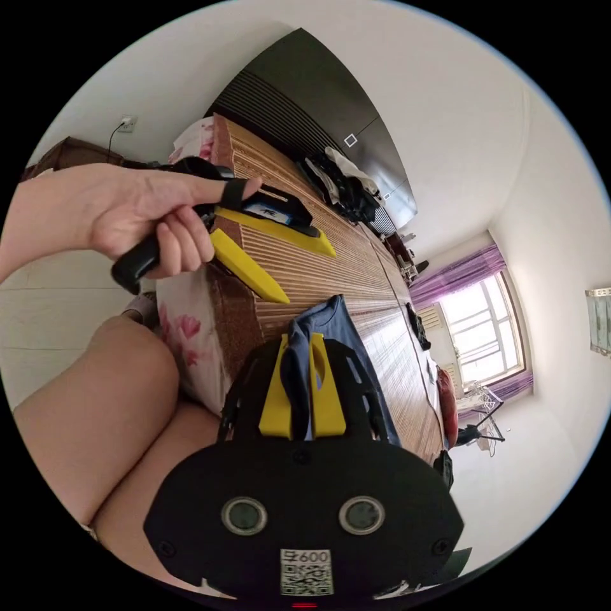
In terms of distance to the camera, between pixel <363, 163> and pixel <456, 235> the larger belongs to pixel <456, 235>.
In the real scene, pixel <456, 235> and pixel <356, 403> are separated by 417 cm, point to point.
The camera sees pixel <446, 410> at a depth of 105 cm.
